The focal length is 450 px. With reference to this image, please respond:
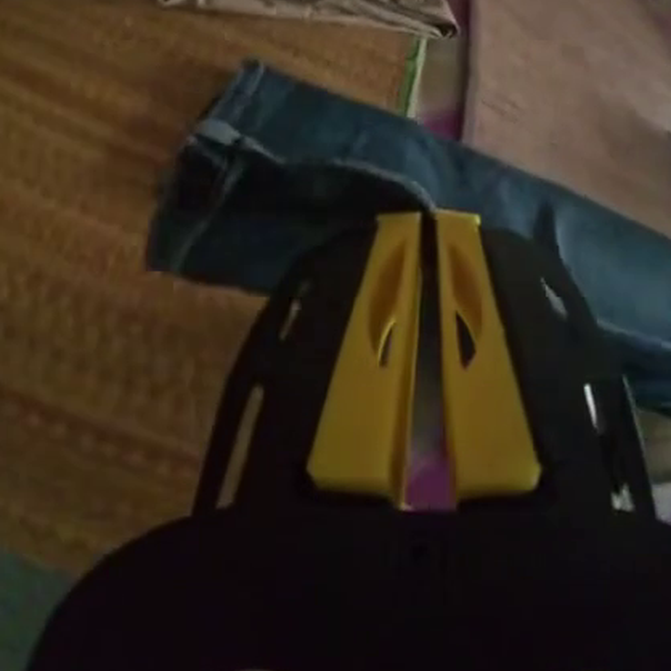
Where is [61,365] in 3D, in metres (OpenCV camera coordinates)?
(-0.208, 0.033, 0.325)

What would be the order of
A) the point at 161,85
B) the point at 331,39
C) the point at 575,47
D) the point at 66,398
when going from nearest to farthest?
the point at 66,398 < the point at 161,85 < the point at 331,39 < the point at 575,47

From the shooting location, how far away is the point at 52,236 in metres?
0.341

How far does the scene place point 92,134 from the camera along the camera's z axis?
369 mm

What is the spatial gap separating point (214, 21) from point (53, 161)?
251 millimetres

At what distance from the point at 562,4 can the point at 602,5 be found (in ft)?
1.132

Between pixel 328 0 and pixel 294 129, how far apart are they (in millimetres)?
221

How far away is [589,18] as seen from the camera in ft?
3.029

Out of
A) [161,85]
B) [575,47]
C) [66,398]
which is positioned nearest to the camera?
[66,398]

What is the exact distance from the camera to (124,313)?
0.350 metres

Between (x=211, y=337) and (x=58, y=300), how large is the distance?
4.96 inches

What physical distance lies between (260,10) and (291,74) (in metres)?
0.100

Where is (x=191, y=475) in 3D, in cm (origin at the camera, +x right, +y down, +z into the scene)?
(-10.8, 10.7, 33.7)

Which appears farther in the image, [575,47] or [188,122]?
[575,47]

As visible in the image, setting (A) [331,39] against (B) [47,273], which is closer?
(B) [47,273]

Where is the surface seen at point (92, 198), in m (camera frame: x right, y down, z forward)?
(-0.215, -0.103, 0.360)

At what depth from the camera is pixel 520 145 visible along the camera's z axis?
60.2 cm

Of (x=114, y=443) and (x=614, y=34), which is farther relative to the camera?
(x=614, y=34)

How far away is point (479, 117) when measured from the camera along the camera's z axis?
579 mm

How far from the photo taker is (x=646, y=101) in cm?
88.2

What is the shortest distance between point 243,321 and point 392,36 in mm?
454

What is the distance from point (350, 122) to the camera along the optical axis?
467mm

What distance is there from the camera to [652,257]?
65.1 cm
